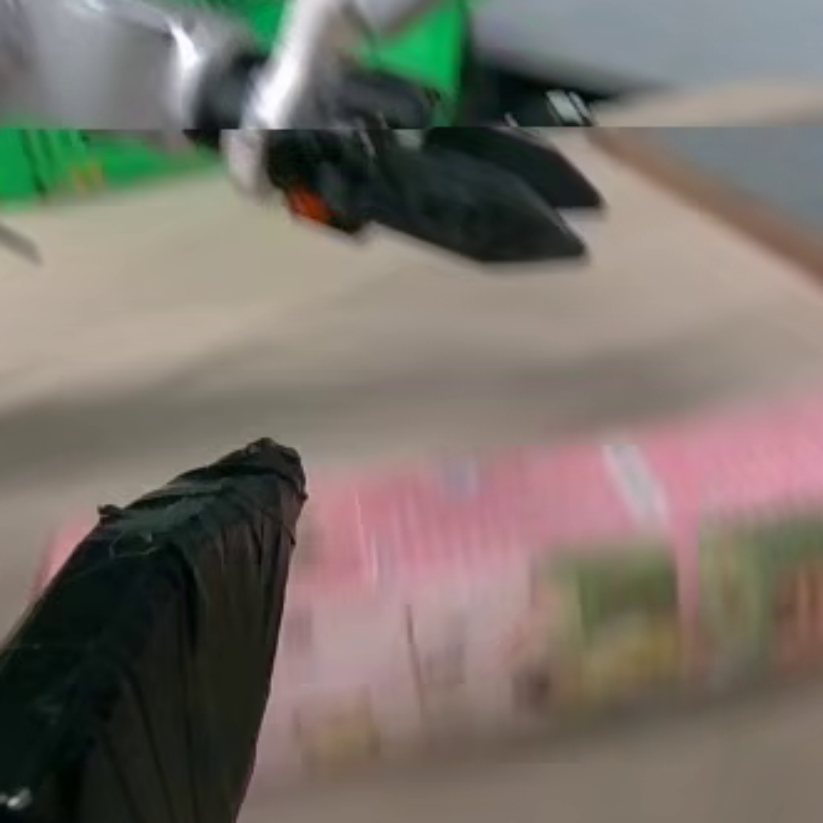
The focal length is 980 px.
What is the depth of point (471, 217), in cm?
31.1
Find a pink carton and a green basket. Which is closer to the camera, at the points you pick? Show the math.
Pink carton: at (515, 590), depth ≈ 23.4 cm
Green basket: at (28, 167), depth ≈ 65.3 cm
Comparison: 23.4 < 65.3
Closer to the camera: pink carton
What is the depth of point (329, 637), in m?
0.229
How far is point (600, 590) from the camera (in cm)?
23.5
